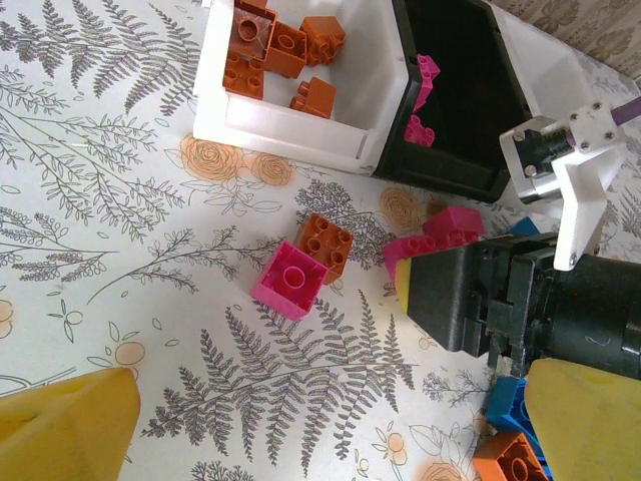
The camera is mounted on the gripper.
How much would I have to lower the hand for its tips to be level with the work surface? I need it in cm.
12
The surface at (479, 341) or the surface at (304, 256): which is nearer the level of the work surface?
surface at (304, 256)
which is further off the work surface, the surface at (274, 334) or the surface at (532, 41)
surface at (532, 41)
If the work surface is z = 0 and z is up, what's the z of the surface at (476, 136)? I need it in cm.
3
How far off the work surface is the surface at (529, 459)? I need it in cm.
2
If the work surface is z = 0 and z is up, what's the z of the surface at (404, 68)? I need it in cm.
8
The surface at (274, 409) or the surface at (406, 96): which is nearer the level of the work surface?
surface at (274, 409)
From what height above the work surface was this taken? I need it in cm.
21
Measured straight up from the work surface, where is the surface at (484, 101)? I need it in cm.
5
